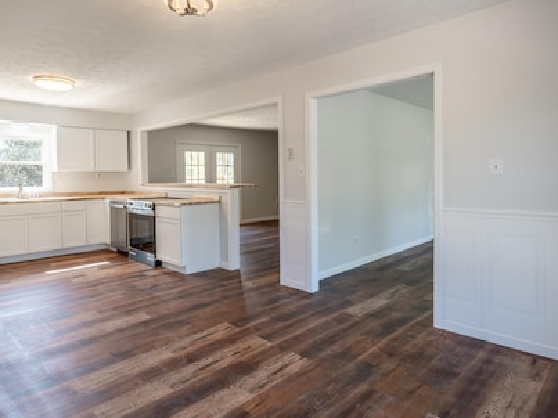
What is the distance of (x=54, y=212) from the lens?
5.24m

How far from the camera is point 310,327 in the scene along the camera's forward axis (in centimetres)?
302

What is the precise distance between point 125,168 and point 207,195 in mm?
2321

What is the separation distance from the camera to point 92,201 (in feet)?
18.7

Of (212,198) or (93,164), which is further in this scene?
(93,164)

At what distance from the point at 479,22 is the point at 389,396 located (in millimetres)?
2534

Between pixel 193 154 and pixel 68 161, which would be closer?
pixel 68 161

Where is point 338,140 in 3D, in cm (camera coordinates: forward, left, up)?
(446, -70, 84)

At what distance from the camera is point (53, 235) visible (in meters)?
5.24

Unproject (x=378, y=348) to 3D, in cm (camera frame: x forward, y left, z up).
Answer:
(270, -68, -96)

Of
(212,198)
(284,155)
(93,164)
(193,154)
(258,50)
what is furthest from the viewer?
(193,154)

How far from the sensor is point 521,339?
2724mm

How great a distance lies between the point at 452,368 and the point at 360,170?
112 inches

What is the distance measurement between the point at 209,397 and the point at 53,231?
441 cm

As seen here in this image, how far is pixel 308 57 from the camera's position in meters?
3.49

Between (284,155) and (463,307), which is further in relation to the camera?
(284,155)

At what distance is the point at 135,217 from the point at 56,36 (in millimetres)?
2883

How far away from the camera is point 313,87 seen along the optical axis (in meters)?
3.63

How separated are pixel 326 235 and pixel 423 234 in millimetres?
2710

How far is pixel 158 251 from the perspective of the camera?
15.8 ft

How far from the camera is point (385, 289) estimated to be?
3.97m

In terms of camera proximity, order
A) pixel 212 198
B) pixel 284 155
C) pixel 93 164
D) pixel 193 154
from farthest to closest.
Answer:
pixel 193 154, pixel 93 164, pixel 212 198, pixel 284 155

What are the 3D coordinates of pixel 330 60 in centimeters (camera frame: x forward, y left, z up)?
(347, -48, 144)
